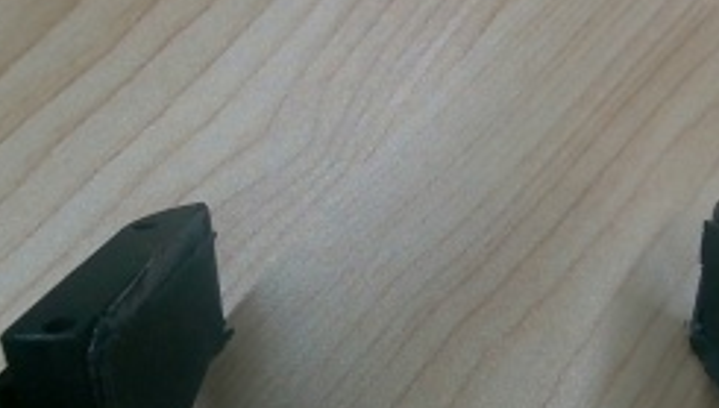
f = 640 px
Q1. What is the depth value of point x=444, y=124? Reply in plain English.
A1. Point x=444, y=124 is at a depth of 4.7 inches.

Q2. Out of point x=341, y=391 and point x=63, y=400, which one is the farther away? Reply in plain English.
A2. Comparing point x=341, y=391 with point x=63, y=400, the object at greater depth is point x=341, y=391.

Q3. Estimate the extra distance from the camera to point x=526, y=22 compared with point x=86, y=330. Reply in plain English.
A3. How much farther point x=526, y=22 is than point x=86, y=330 from the camera: 2.7 inches.

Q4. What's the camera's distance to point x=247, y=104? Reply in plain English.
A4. Point x=247, y=104 lies at roughly 4.9 inches from the camera.

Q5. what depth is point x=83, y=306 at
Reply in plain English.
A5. Looking through the camera, point x=83, y=306 is about 2.6 inches away.

